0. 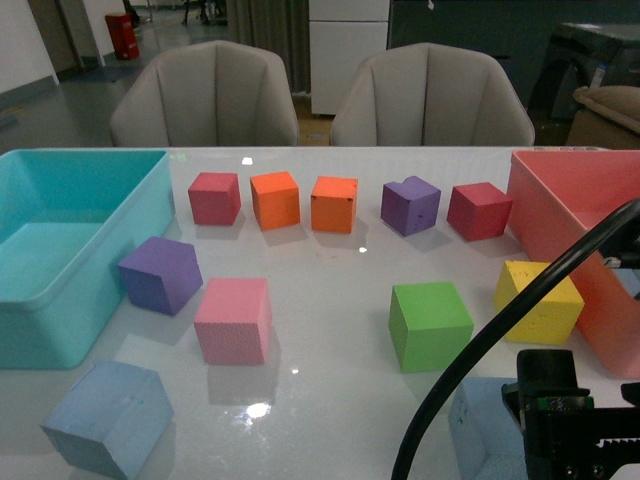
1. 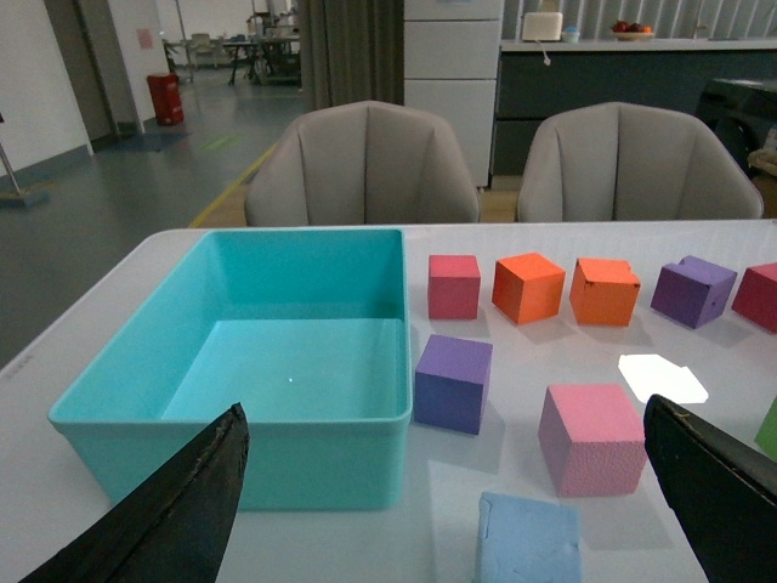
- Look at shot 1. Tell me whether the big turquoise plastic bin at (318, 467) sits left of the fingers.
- yes
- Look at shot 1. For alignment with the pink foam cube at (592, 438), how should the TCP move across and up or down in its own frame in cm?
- right: 14 cm, then down: 19 cm
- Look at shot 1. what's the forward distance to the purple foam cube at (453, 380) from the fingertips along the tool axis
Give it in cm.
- 23 cm
